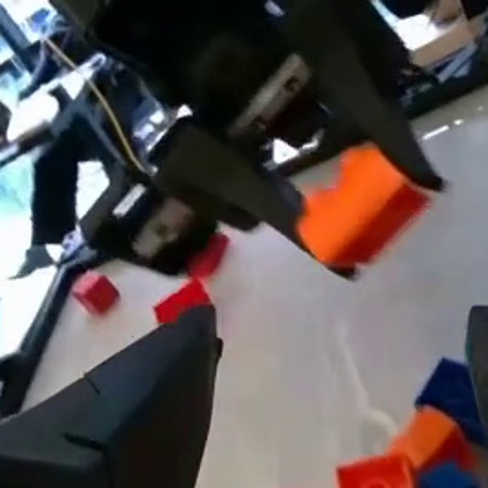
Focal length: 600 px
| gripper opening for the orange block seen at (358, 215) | 24 millimetres |
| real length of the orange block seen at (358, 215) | 35 millimetres |
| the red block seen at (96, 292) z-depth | 596 millimetres |
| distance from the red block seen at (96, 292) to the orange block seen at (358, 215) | 468 millimetres |
